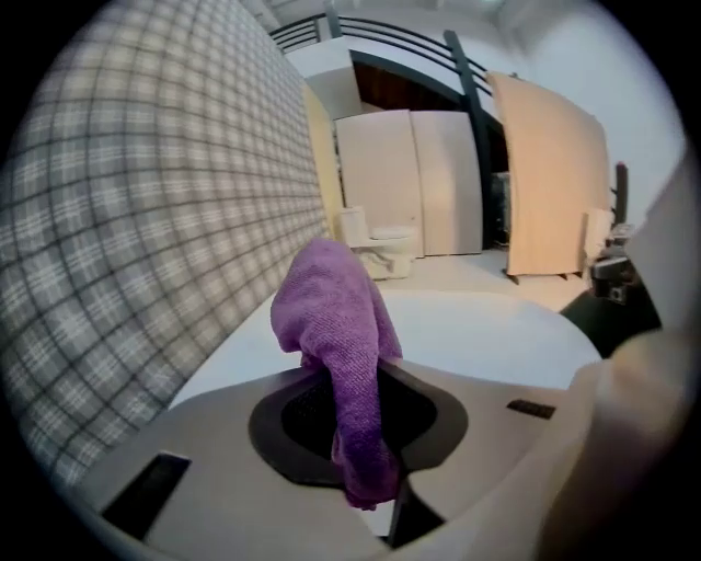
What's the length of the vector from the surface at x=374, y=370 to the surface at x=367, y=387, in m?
0.009 metres
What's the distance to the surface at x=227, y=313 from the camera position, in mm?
354 millimetres
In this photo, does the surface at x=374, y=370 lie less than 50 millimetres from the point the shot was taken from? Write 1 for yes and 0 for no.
0
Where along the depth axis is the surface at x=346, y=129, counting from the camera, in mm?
1565 millimetres
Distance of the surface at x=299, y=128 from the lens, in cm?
80.0 centimetres
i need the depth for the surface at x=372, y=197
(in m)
1.773 metres
